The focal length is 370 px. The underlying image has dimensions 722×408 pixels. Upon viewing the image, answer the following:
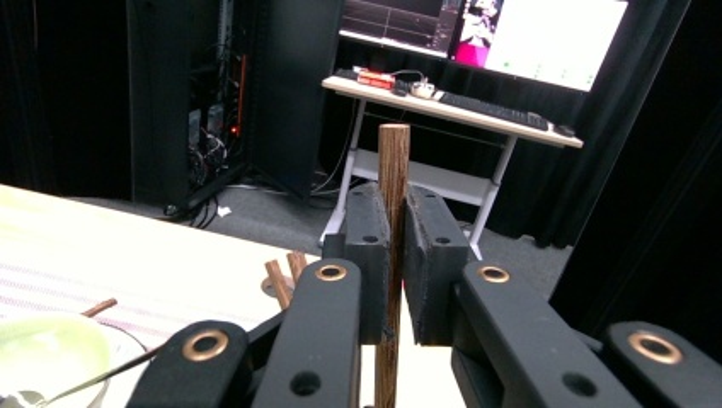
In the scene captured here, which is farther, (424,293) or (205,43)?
(205,43)

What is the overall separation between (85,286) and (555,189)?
214.2 centimetres

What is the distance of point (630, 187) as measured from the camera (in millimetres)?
1088

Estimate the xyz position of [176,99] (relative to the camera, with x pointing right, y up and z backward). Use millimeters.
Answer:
(-720, 411, -1444)

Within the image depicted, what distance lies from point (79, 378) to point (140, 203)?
151.3 centimetres

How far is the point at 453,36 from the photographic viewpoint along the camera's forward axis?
1.612 meters

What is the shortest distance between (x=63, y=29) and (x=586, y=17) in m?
1.869

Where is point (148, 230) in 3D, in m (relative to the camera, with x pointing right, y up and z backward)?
(-0.312, -0.039, -0.546)

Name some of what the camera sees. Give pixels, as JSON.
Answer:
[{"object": "brown wooden chopstick", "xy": [392, 170]}]

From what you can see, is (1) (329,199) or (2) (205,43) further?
(1) (329,199)

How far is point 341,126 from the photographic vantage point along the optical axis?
80.15 inches

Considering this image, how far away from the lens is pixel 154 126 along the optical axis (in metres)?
1.481

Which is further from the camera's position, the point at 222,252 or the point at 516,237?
the point at 516,237

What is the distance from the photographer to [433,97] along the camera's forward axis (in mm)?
1512

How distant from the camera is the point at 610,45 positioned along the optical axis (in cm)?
145.2

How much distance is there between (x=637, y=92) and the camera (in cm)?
178.3

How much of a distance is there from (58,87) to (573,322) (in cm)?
196.4

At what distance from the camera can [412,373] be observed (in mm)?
409
